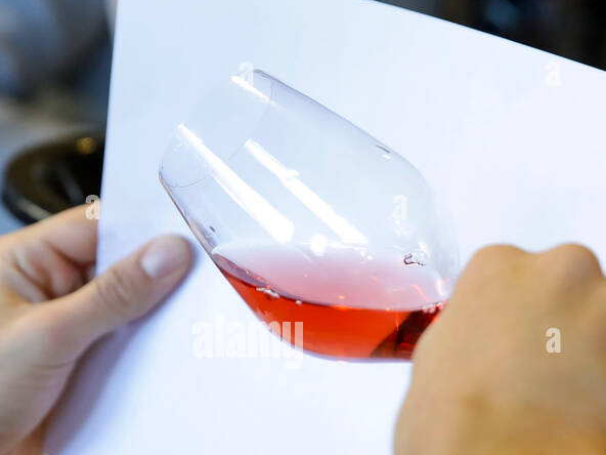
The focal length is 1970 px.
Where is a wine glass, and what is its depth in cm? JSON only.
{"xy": [312, 219], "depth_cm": 71.1}
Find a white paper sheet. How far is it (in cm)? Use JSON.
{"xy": [494, 182], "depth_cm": 72.0}
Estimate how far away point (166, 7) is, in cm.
75.5
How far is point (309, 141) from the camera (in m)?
0.714
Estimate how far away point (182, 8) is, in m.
0.751
